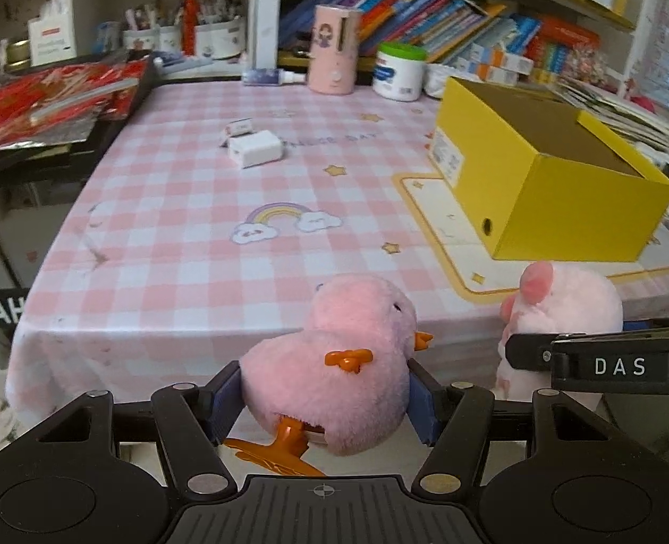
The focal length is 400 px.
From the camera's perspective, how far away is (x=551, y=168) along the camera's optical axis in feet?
0.982

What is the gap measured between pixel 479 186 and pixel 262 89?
1.502 feet

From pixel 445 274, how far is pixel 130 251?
28.2cm

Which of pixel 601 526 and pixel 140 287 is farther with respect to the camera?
pixel 140 287

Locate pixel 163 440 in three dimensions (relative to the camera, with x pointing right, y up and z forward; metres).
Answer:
(-0.036, -0.035, 0.072)

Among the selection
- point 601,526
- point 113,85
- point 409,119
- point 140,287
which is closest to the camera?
point 601,526

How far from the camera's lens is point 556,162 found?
295 mm

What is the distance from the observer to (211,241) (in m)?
0.343

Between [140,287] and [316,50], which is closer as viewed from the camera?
[140,287]

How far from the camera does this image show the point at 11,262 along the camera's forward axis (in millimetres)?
924

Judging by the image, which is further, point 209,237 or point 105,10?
point 105,10

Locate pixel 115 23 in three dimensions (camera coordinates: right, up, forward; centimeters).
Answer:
(-49.5, 56.8, 67.4)

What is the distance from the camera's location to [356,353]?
0.119 meters

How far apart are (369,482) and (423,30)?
920mm

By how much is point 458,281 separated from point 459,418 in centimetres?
27.3

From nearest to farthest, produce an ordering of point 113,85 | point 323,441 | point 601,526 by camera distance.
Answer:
point 601,526, point 323,441, point 113,85

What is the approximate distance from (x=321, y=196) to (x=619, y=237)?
0.348 meters

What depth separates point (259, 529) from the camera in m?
0.049

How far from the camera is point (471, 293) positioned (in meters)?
0.336

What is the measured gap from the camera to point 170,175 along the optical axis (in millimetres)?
418

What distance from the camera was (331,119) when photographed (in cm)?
57.8

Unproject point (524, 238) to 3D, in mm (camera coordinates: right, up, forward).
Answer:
(185, 33, 356)

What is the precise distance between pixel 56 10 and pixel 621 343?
1.024 metres
